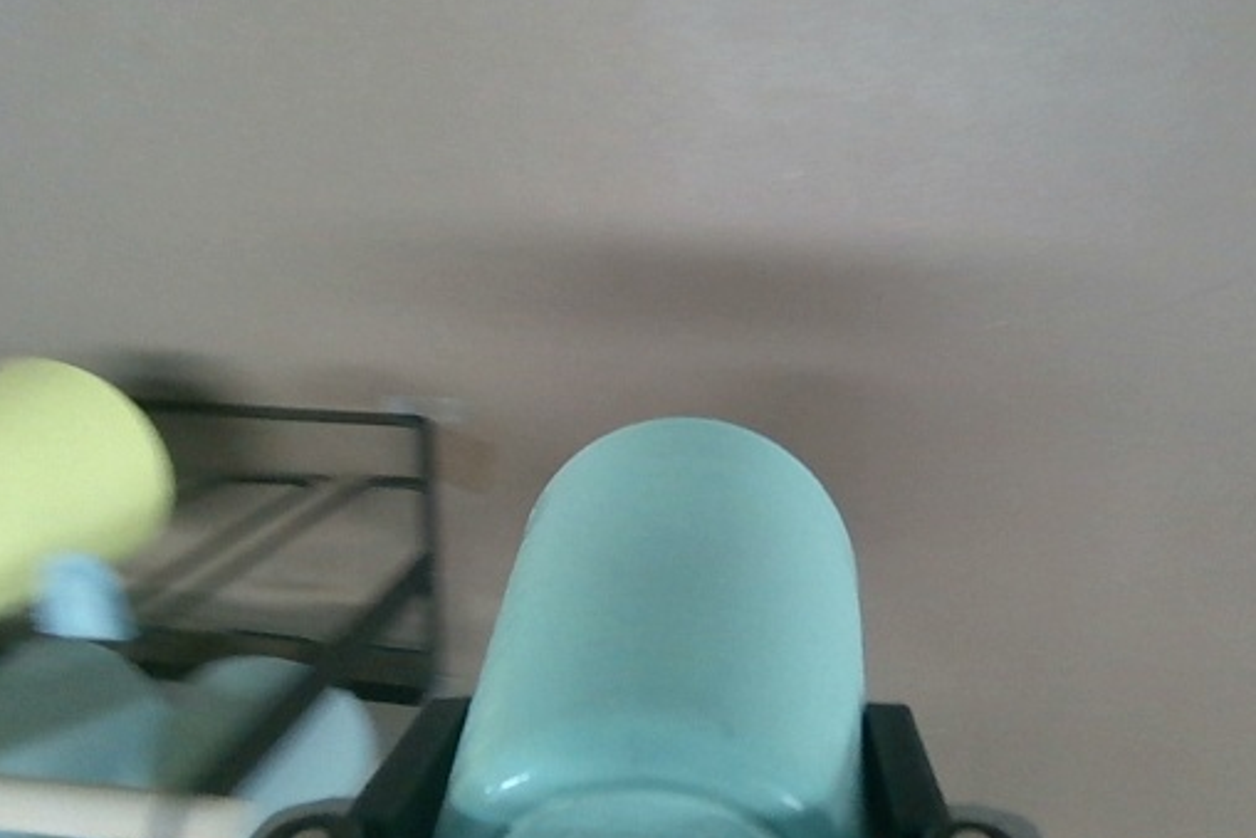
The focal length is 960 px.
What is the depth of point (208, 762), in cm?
26.7
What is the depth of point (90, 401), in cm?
31.2
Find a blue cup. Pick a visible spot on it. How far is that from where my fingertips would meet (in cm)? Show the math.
Where the fingertips would meet: pixel (675, 747), depth ≈ 16.4 cm
Blue cup: pixel (651, 829), depth ≈ 11.8 cm
Ahead = object depth − fingertip depth = 11.8 − 16.4 = -4.6 cm
Right of the fingertips ≈ 0.0 cm
Down from the fingertips ≈ -0.6 cm
Distance = √(ahead² + right² + down²) = √((-4.6)² + 0.0² + (-0.6)²) = 4.6 cm
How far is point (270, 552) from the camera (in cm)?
41.9
